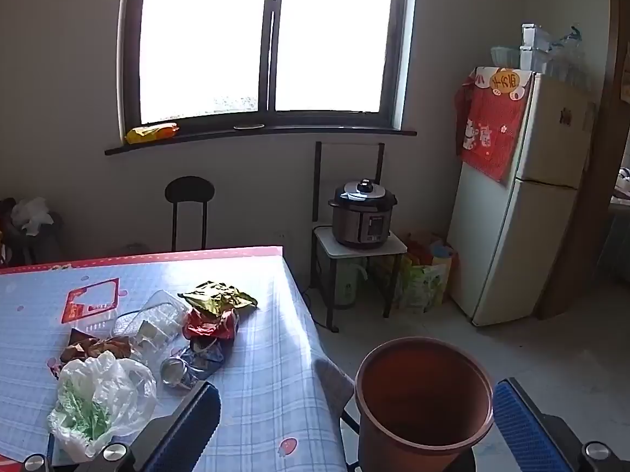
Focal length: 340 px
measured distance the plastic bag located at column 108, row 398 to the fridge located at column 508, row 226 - 1600mm
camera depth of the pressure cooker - 1423mm
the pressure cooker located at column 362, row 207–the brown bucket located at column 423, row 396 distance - 932mm
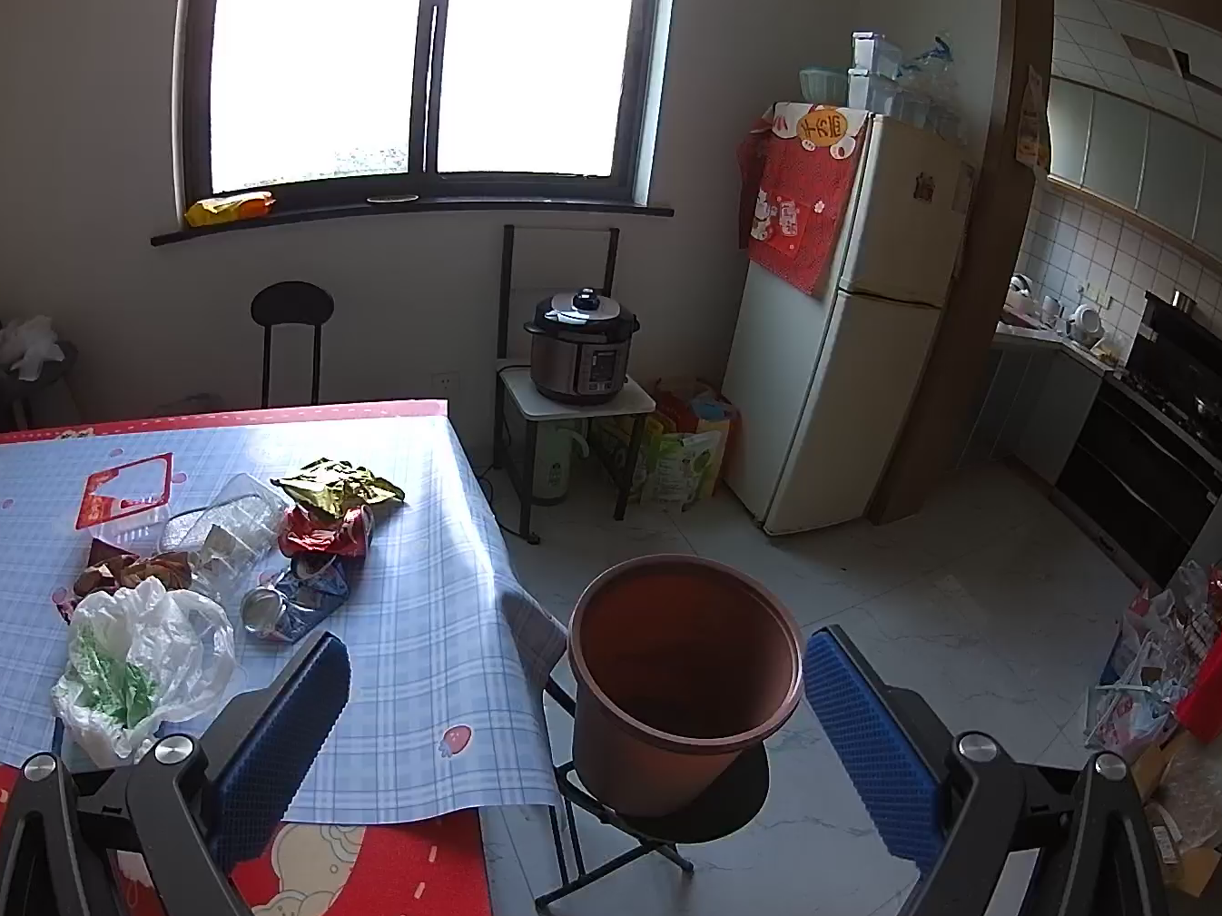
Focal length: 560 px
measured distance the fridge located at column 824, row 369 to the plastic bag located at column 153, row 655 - 1606mm
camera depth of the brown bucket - 704mm
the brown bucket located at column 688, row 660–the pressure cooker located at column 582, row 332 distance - 941mm
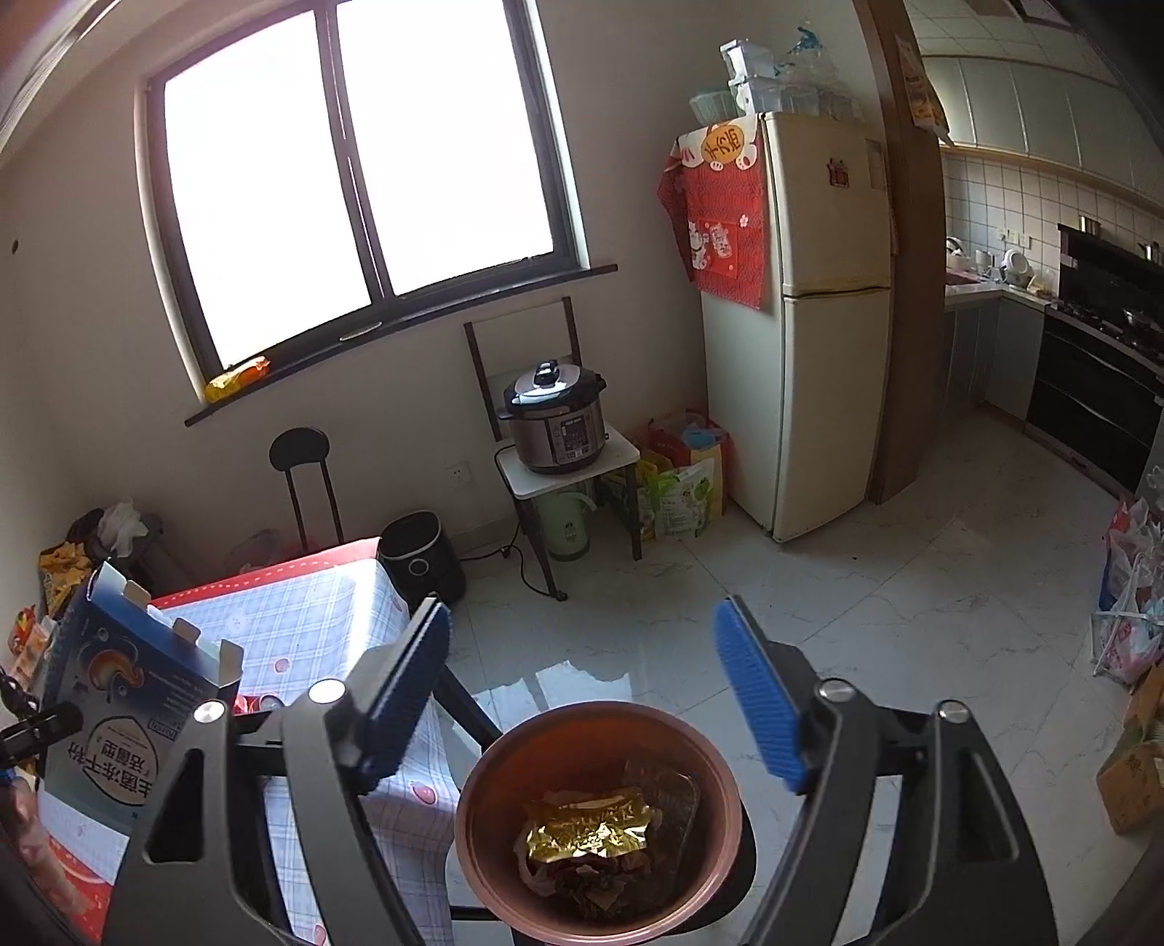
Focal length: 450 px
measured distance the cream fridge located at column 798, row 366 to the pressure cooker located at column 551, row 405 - 694mm
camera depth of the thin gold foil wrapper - 368mm
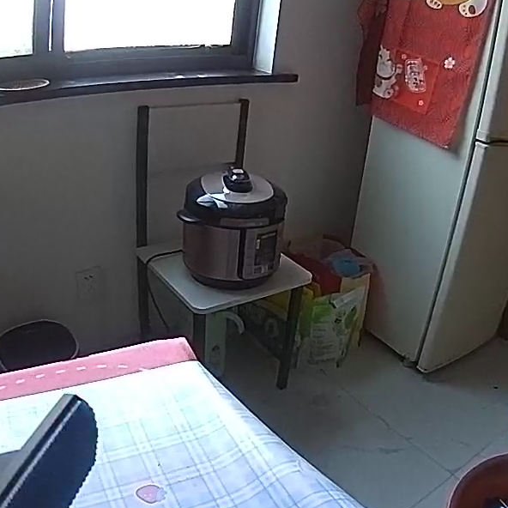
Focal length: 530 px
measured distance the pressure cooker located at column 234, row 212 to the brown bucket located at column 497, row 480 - 905mm
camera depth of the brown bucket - 612mm
